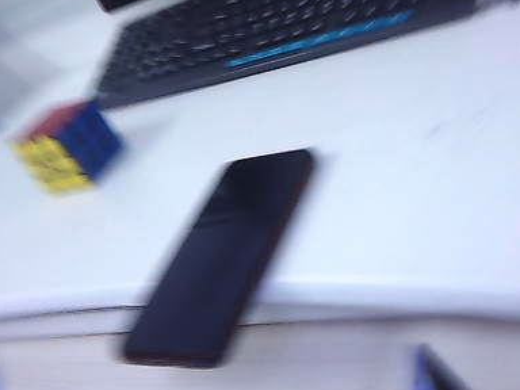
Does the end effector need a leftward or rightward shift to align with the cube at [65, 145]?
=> left
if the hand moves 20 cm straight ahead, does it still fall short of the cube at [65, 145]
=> Yes.
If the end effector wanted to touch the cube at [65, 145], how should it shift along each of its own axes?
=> Left: 16.0 cm, down: 20.3 cm, forward: 35.2 cm.
